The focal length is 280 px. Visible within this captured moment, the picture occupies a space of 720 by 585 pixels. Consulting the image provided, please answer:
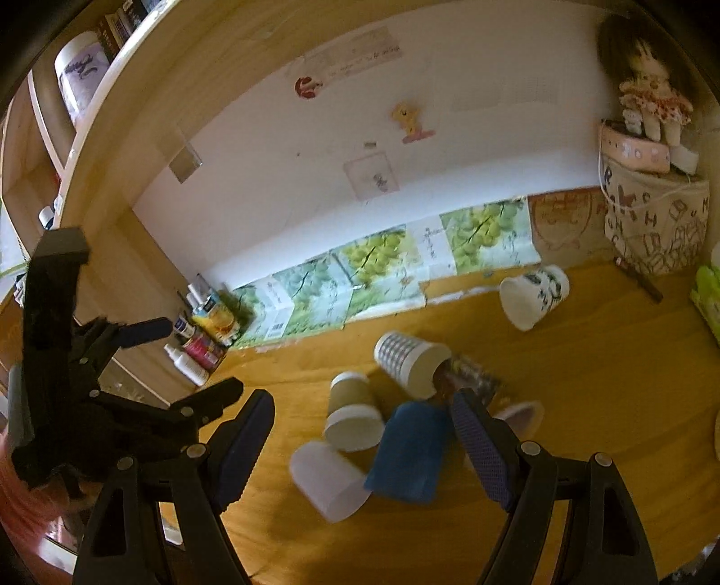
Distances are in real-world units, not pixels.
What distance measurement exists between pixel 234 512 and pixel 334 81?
0.627 meters

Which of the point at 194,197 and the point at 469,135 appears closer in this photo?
the point at 469,135

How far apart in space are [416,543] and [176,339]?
0.605m

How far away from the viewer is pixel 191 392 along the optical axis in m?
0.562

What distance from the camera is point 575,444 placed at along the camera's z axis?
0.196m

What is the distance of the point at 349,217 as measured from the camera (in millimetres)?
441

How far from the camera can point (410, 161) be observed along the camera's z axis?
1.172 ft

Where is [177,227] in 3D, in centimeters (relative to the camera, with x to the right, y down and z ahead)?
(-41.2, -19.9, 49.1)

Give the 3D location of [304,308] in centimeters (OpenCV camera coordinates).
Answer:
(-12.7, -1.9, 58.5)

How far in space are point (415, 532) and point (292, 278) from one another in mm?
496

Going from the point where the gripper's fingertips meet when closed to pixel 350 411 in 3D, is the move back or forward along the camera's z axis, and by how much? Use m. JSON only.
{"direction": "forward", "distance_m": 0.148}

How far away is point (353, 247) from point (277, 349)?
0.800 feet

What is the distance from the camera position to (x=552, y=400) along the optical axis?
241mm

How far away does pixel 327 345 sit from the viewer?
0.468m

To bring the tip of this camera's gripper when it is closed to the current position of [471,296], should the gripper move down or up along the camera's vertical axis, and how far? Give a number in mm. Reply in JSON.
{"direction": "up", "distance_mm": 68}

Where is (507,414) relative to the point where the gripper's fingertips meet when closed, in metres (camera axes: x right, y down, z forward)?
(0.110, 0.039, 0.056)

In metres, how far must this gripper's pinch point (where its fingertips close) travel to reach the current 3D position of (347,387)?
0.194

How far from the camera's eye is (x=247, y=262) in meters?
0.545

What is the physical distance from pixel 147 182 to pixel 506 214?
27.67 inches

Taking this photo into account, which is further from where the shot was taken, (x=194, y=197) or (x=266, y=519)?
(x=194, y=197)

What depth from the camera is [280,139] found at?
0.352 meters

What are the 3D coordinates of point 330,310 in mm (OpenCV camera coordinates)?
(-64, -14, 535)

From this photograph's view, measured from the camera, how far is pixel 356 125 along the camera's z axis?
0.328 meters

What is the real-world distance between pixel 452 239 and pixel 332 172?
0.737 ft

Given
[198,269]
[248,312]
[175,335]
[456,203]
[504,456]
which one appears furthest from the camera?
[248,312]

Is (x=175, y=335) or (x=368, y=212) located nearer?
(x=368, y=212)

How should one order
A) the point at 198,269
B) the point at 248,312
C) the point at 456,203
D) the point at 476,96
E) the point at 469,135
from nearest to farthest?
1. the point at 476,96
2. the point at 469,135
3. the point at 456,203
4. the point at 198,269
5. the point at 248,312
